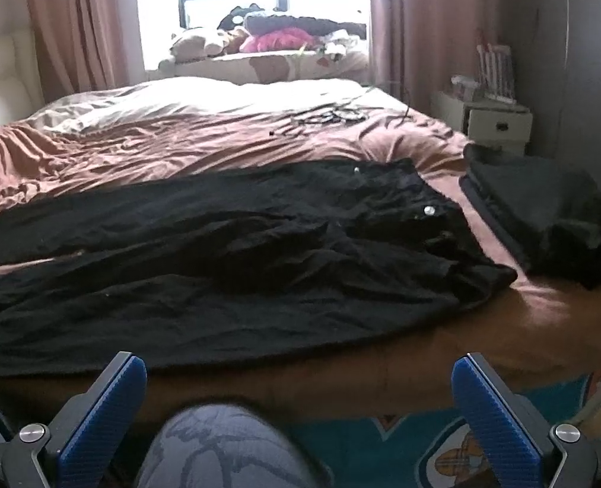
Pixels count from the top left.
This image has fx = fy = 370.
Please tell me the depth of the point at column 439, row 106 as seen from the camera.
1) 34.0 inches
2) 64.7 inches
2
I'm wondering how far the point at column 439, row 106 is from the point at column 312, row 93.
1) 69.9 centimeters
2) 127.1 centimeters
1
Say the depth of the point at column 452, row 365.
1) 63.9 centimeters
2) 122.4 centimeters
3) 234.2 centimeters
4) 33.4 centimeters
4
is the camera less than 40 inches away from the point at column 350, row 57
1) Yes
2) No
2
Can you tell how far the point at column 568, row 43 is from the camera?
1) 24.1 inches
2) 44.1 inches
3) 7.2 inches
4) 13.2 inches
2
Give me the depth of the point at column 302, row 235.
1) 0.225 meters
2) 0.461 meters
2
